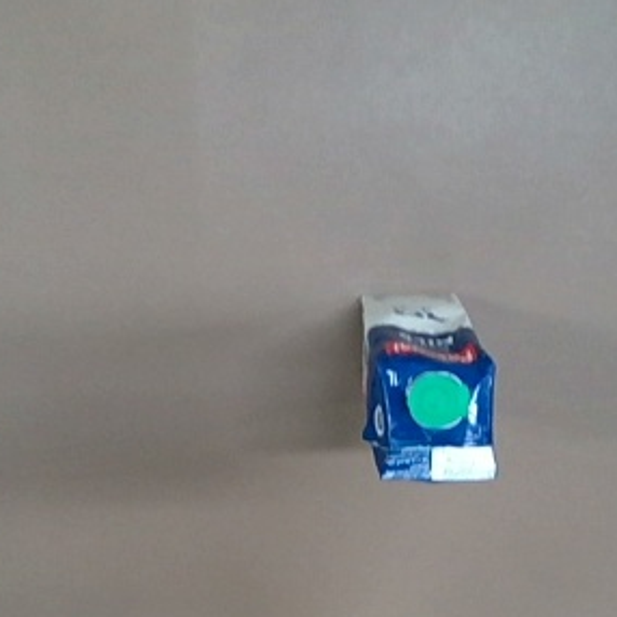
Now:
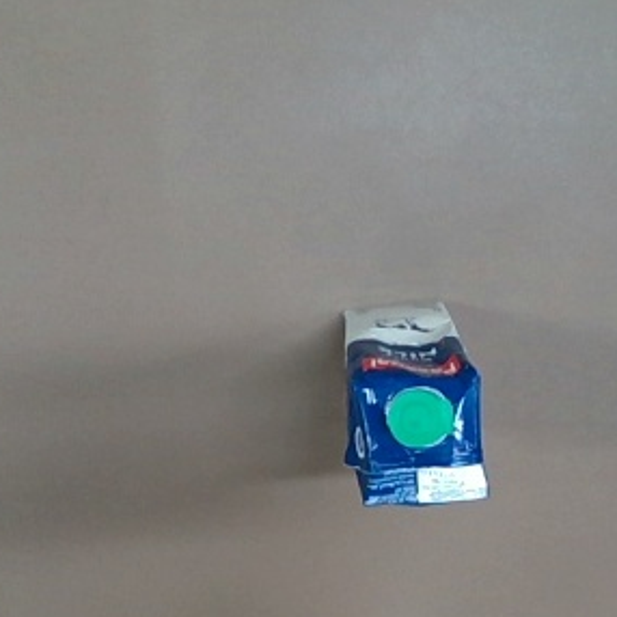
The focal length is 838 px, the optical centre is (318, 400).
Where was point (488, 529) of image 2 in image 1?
[493, 509]
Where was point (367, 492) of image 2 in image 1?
[384, 467]
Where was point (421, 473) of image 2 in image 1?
[436, 452]
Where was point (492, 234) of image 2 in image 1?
[507, 231]
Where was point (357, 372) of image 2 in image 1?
[380, 354]
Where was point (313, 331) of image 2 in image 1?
[332, 313]
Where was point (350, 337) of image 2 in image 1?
[369, 322]
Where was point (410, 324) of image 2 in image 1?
[427, 313]
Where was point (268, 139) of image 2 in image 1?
[301, 127]
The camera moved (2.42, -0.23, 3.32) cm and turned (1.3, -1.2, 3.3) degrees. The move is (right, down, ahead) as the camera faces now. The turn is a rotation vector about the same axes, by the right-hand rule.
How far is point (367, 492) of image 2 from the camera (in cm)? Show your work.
Match in image 1: (384, 467)
Lens distortion: small
Corrected for the turn = (384, 467) rotated by (-1.3, 1.2, -3.3) degrees = (406, 482)
Disparity in x = 406 - 367 = 39 px
Pixels from centre = 406 - 318 = 88 px
Depth = (focal length * move right - pixels from centre * move ahead) / disparity = (838 * 2.42 - 88 * 3.32) / 39 = (2027.96 - 292.16) / 39 = 1735.8 / 39 = 44.5 cm
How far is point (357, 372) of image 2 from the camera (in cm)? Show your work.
Match in image 1: (380, 354)
Lens distortion: small
Corrected for the turn = (380, 354) rotated by (-1.3, 1.2, -3.3) degrees = (395, 369)
Disparity in x = 395 - 357 = 38 px
Pixels from centre = 395 - 318 = 77 px
Depth = (focal length * move right - pixels from centre * move ahead) / disparity = (838 * 2.42 - 77 * 3.32) / 38 = (2027.96 - 255.64) / 38 = 1772.32 / 38 = 46.6 cm
